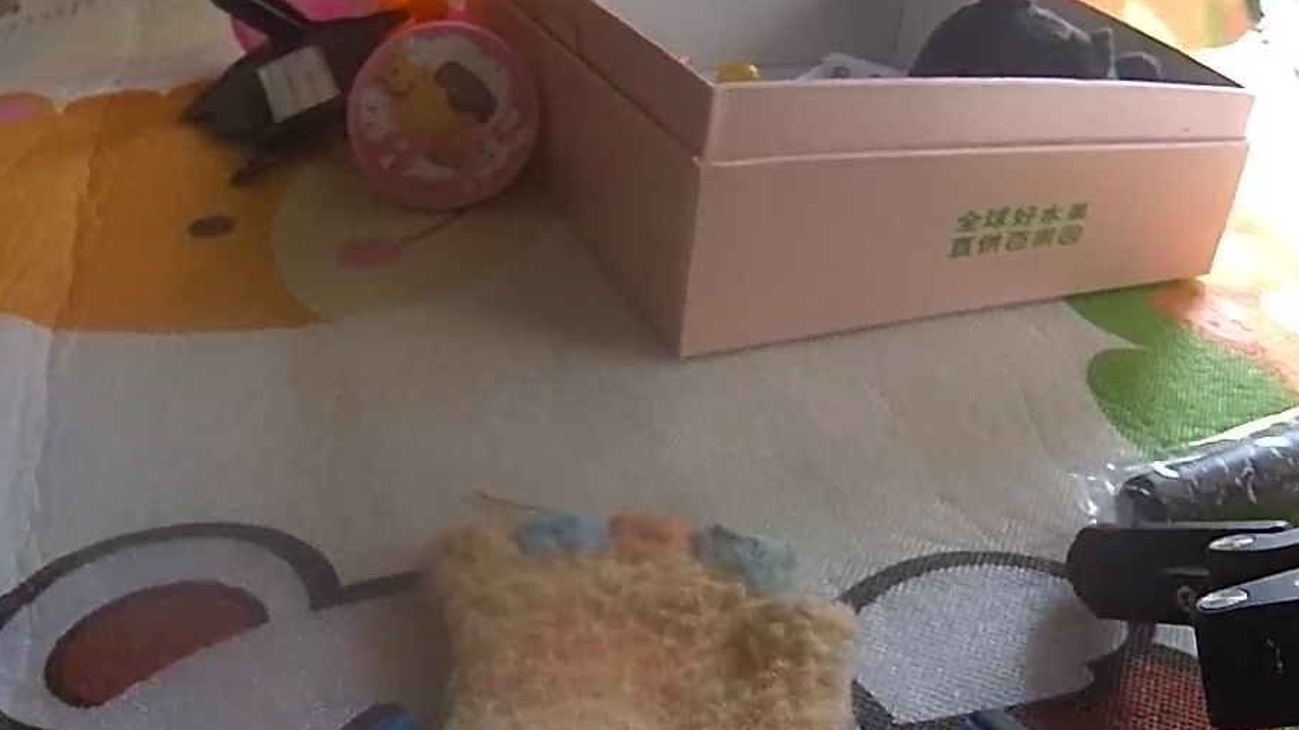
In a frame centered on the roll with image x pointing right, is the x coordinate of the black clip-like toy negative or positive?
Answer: Negative.
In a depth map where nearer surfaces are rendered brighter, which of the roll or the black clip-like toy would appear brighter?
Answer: The roll.
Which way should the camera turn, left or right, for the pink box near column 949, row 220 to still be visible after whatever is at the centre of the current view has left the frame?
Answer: Right.
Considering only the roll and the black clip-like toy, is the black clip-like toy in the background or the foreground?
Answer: The background.
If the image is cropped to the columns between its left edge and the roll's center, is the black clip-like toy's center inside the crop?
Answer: Yes.
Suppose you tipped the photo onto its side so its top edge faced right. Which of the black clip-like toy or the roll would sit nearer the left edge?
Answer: The roll.
